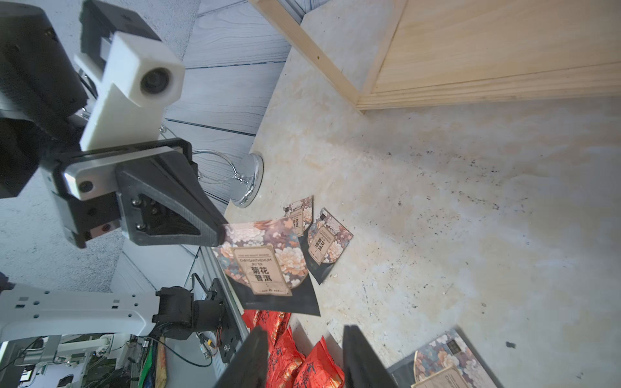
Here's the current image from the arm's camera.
Estimate the real-world distance between the point at 163,69 and the point at 485,315.
[1] 15.4cm
[2] 58.6cm
[3] 30.1cm
3
Give me the depth of the point at 123,48.
[1] 11.8cm
[2] 23.4cm
1
Which lies at a shorter distance from the camera: the point at 406,222 or the point at 288,165?
[1] the point at 406,222
[2] the point at 288,165
1
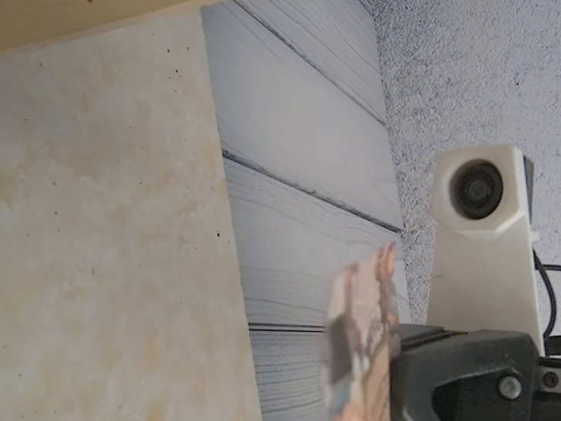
Estimate the real-world distance between the point at 462,13 and the point at 199,397.
[1] 99.0cm
[2] 52.0cm
2
Give me the depth of the point at 160,175.
[1] 75.8cm
[2] 51.6cm
[3] 35.1cm
2
Which lies at a shorter distance from the camera: the point at 281,65 or the point at 163,139?
[1] the point at 281,65
[2] the point at 163,139
2
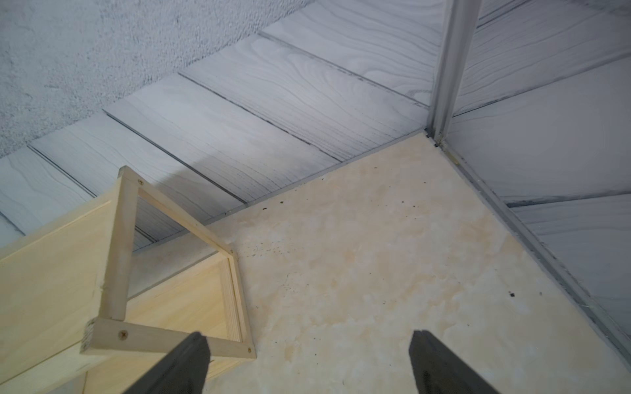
Estimate the real-world distance between the point at 373,373 and the point at 545,271.
[1] 16.7cm
[2] 7.4cm
[3] 11.1cm
[4] 25.2cm
4
Give me the depth of the point at 545,271.
[1] 28.3cm
[2] 14.9cm
[3] 7.9cm
1
Which lies at a shorter distance from the camera: the point at 150,154 or the point at 133,56?
[1] the point at 150,154
[2] the point at 133,56
2
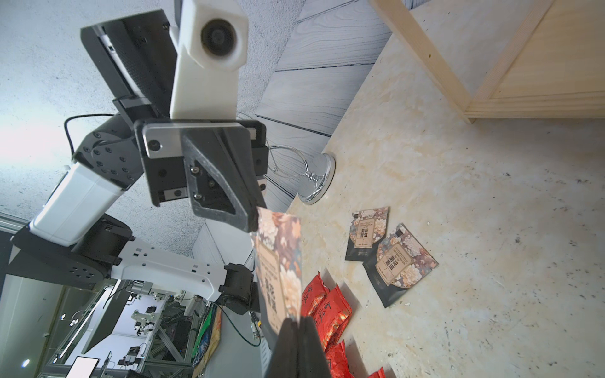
Estimate the real-world distance between the point at 175,284 and the point at 494,228.
[1] 32.8cm
[2] 78.8cm
[3] 50.8cm
[4] 21.2cm
3
Give me the depth of the point at 342,48.
[1] 61.6cm
[2] 28.1cm
[3] 12.8cm
1
Which lies at a shorter distance from the camera: the point at 484,99 or the point at 494,228?
[1] the point at 484,99
[2] the point at 494,228
2
